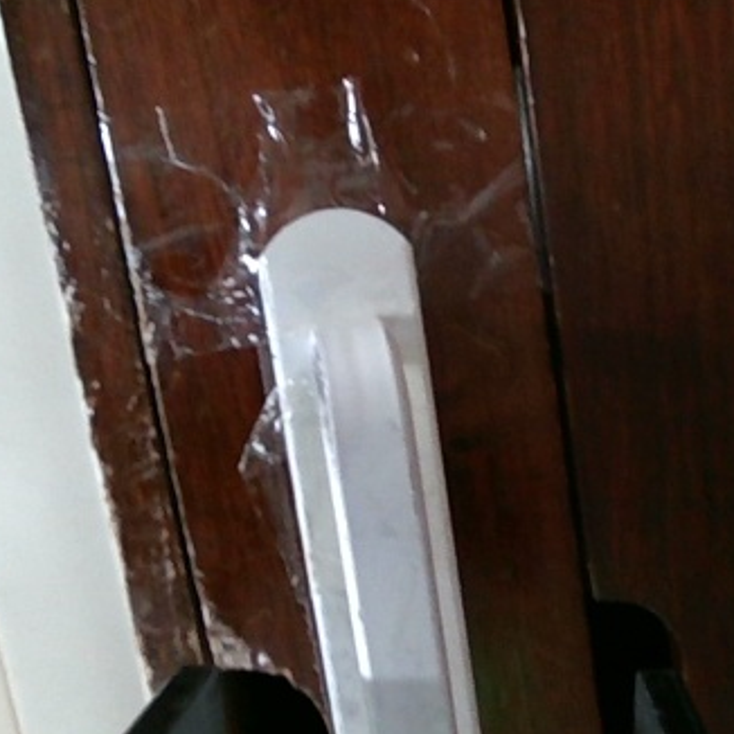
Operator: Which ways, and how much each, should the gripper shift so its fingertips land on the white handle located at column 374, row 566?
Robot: left by 0.2 inches, then up by 0.9 inches, then back by 0.5 inches
